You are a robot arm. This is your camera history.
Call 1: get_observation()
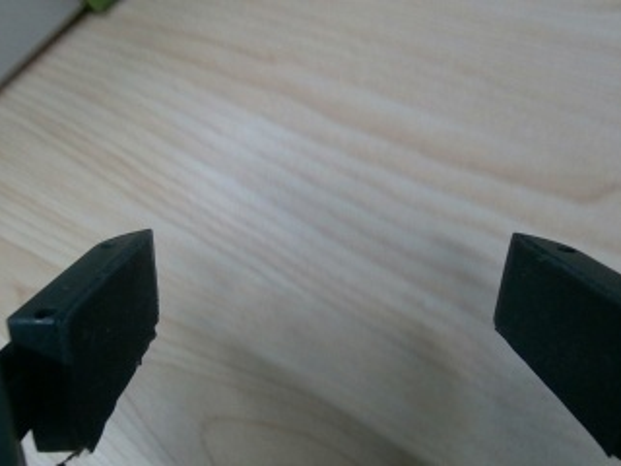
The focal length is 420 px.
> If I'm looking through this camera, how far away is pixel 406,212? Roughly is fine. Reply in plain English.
The camera is 14 centimeters from pixel 406,212.
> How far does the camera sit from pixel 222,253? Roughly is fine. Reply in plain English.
About 14 centimeters from the camera.
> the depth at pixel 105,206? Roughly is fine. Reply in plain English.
Maybe 15 centimeters.
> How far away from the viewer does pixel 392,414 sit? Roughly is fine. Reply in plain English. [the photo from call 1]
11 centimeters from the camera.
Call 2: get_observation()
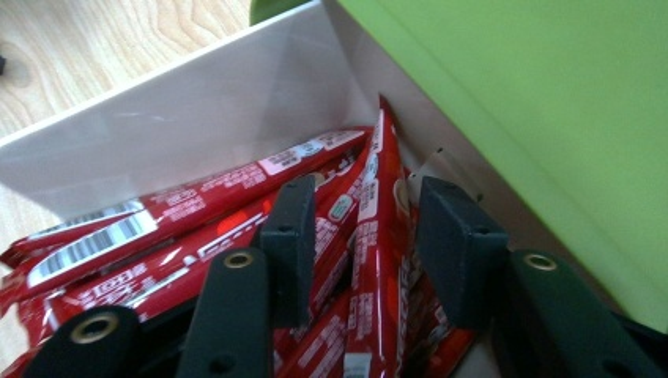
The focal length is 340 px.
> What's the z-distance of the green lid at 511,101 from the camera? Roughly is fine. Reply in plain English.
I'd estimate 9 centimeters.
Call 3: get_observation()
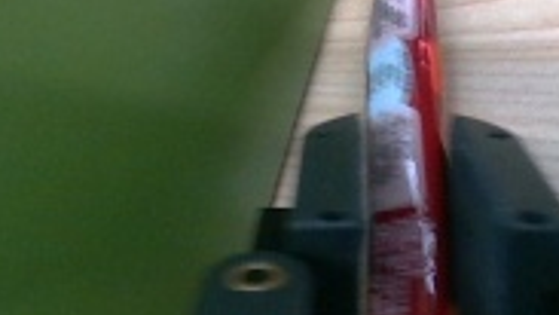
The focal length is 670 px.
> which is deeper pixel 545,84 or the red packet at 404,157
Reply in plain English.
I'd go with pixel 545,84.
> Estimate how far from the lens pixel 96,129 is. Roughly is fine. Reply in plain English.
Around 8 centimeters.
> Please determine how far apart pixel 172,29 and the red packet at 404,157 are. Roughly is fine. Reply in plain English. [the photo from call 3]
About 4 centimeters, straight-line.
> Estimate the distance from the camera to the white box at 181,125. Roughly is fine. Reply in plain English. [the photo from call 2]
That's 12 centimeters.
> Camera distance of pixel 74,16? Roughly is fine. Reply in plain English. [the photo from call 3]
8 centimeters.
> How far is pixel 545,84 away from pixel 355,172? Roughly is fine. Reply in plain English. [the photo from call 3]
6 centimeters or so.
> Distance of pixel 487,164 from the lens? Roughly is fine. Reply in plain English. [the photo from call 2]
About 8 centimeters.
